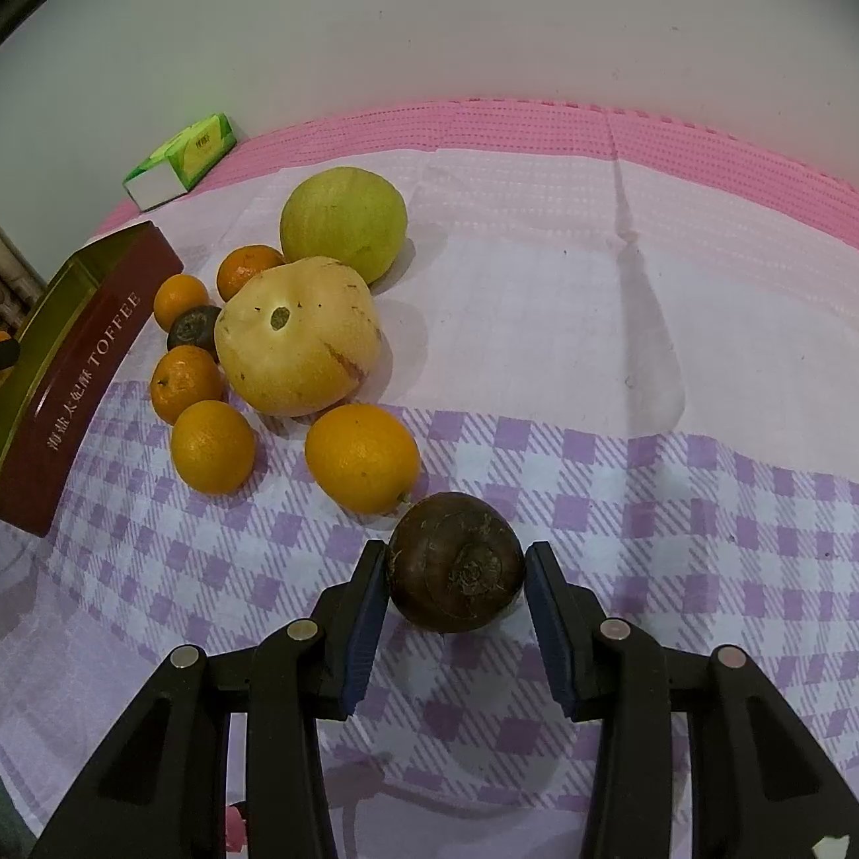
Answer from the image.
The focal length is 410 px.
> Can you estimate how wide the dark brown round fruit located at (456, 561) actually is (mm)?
39 millimetres
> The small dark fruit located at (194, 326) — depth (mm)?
174 millimetres
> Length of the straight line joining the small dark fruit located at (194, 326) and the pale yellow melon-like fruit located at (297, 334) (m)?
0.096 metres
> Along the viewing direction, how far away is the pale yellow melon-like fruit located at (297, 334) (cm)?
13.0 centimetres
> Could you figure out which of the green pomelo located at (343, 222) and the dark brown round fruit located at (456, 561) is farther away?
The green pomelo
